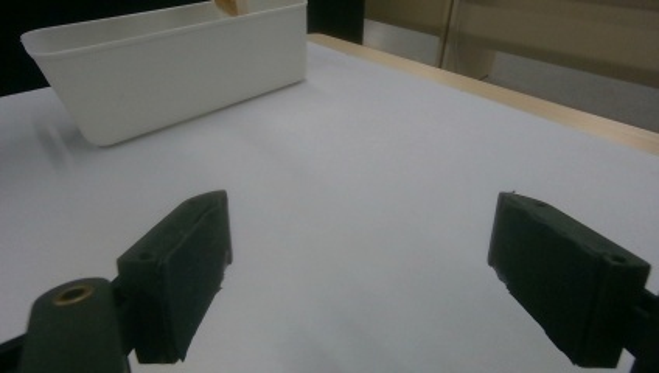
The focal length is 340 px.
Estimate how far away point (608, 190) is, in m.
0.269
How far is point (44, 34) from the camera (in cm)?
33.5
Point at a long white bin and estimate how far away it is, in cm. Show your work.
Location: (146, 69)
Opposite edges: (55, 90), (305, 49)
Apparent span = √((305 - 55)² + (90 - 49)²) = 253 px
Actual span ≈ 25.9 cm
Distance from the camera = focal length × actual span / apparent span = 340 × 25.9 / 253 = 34.8 cm
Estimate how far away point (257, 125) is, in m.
0.366
